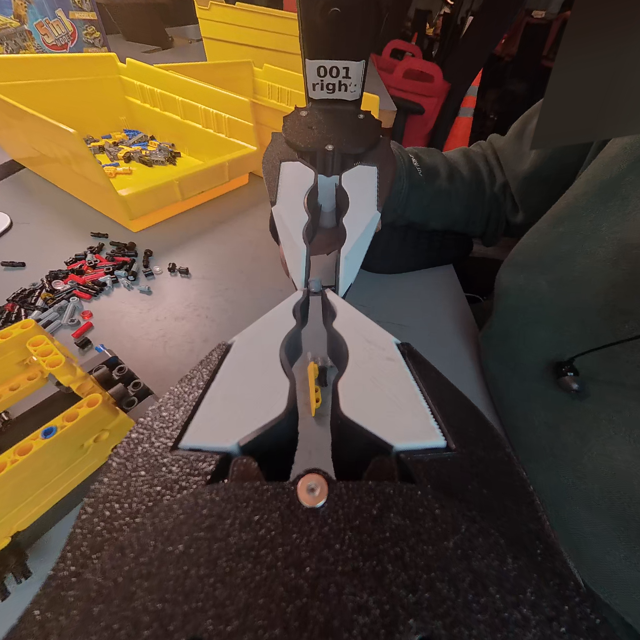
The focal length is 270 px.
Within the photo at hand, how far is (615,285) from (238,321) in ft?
0.876

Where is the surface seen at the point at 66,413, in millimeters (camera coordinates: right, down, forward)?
(-106, 39, 112)

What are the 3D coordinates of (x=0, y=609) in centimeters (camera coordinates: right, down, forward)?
(-14.6, 13.2, 12.3)

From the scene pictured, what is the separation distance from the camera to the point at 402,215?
0.333 meters

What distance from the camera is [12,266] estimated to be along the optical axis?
251 millimetres

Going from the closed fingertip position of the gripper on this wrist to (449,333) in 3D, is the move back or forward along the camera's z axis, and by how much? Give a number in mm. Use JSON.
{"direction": "forward", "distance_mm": 112}

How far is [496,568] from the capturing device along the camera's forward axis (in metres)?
0.043

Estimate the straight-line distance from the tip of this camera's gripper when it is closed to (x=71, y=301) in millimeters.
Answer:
222

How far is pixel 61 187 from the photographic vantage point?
1.096 feet

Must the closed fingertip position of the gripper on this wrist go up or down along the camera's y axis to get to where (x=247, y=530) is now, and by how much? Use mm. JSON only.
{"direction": "down", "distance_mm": 51}

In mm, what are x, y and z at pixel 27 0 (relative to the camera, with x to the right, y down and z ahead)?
(-425, -464, 390)

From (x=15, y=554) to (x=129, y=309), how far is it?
166mm

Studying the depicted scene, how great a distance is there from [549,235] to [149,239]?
0.384 metres

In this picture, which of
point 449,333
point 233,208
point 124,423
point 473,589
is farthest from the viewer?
point 233,208

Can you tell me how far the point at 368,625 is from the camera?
3.8cm

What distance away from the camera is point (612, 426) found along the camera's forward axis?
14.9 centimetres

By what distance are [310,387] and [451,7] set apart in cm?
558.7

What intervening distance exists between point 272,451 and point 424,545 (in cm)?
4.0

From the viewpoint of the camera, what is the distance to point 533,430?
183mm

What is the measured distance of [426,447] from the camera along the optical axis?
0.064 metres

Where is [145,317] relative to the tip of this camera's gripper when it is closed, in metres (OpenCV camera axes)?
(-0.152, 0.013, 0.082)

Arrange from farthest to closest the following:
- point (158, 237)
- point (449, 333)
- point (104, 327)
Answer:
point (158, 237)
point (449, 333)
point (104, 327)

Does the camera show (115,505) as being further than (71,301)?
No

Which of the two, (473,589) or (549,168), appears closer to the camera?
(473,589)

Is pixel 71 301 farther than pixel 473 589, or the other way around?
pixel 71 301

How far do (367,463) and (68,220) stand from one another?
0.410m

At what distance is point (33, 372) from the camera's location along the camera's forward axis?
0.153 m
